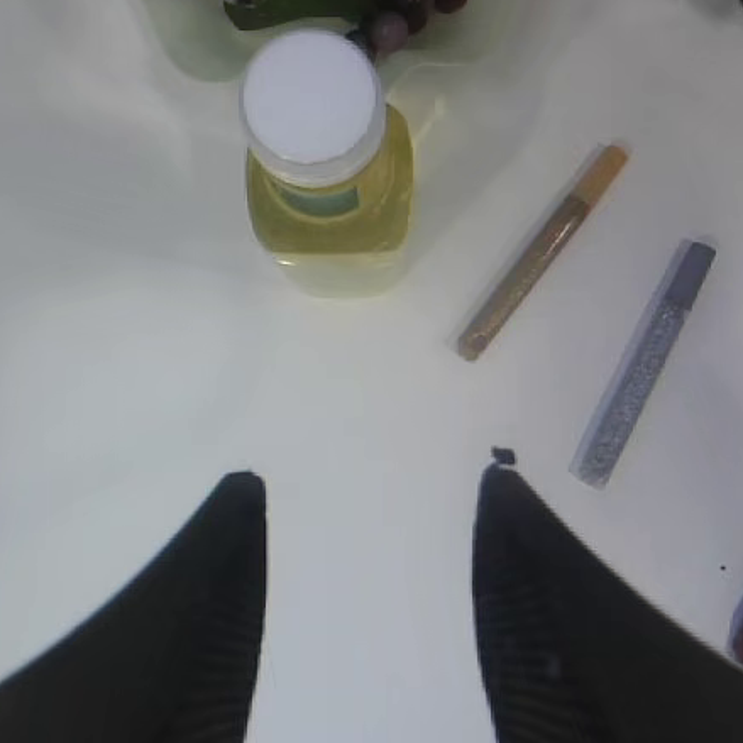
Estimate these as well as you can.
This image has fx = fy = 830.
Please report the distance between the fingertips and the bottle at (x=322, y=151).
13.0 cm

